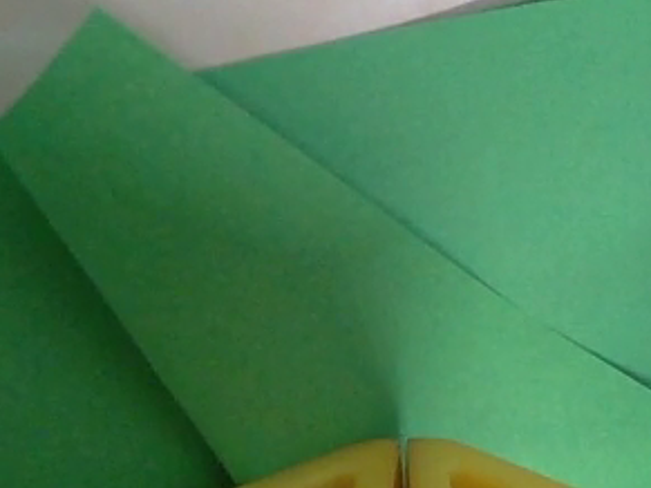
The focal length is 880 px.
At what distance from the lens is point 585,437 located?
118 mm

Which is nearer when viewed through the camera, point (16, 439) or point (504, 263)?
point (16, 439)

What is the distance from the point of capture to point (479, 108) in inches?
3.69

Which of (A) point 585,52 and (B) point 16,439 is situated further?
(A) point 585,52

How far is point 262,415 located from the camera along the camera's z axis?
8.8 centimetres

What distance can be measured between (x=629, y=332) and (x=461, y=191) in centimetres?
3.9

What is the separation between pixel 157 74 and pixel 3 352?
25 mm

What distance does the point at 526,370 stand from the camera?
0.355 feet

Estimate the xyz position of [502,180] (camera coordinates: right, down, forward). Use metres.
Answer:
(0.020, -0.007, 0.098)

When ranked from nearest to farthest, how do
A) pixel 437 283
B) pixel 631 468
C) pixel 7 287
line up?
1. pixel 7 287
2. pixel 437 283
3. pixel 631 468

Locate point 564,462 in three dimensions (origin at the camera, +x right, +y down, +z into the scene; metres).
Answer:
(0.031, 0.028, 0.116)

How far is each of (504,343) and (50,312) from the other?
0.177ft

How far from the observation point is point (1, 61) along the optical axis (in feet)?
0.21

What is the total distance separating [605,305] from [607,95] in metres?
0.03

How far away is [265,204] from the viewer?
8.2cm

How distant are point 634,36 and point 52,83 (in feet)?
0.23

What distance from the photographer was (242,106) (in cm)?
7.7

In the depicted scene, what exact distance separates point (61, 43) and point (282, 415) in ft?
0.14

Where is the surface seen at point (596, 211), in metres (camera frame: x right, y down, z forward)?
(0.034, -0.004, 0.108)

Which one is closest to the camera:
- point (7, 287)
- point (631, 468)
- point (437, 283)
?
point (7, 287)

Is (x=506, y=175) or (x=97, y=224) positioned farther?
(x=506, y=175)

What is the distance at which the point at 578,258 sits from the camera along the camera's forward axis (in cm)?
10.9

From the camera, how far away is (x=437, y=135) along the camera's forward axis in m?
0.09
